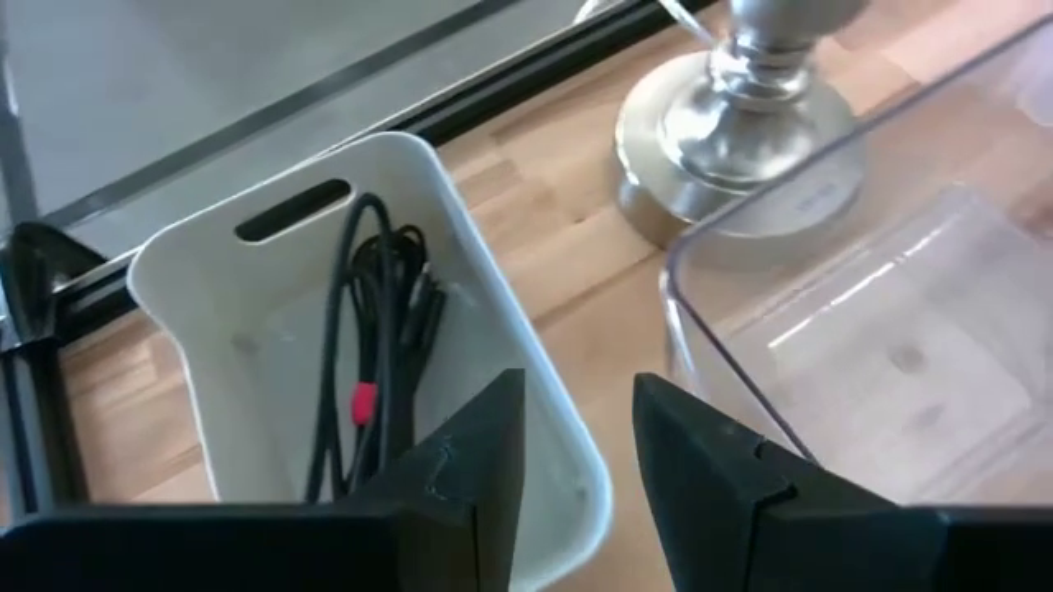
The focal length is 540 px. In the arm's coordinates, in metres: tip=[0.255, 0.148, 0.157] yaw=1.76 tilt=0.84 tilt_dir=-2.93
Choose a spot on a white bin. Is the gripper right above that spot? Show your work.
White bin: at (379, 152)
Spot straight below the gripper: (563, 499)
Offset right in the image ≈ -0.083 m
Offset up in the image ≈ 0.142 m
Image right, in the arm's axes = (cos(yaw), sin(yaw)) = (cos(1.76), sin(1.76)) = (-0.188, 0.982)
Image up, in the arm's axes = (-sin(yaw), cos(yaw)) = (-0.982, -0.188)
Move = offset right * image right + offset up * image up = -0.083 * (-0.188, 0.982) + 0.142 * (-0.982, -0.188) = (-0.124, -0.108) m
New position = tip + move = (0.255, 0.148) + (-0.124, -0.108) = (0.131, 0.040) m
Distance to move = sqrt((-0.124)^2 + (-0.108)^2) = 0.164 m
Lined up (within 0.02 m)? 0.164 >= 0.02, so no
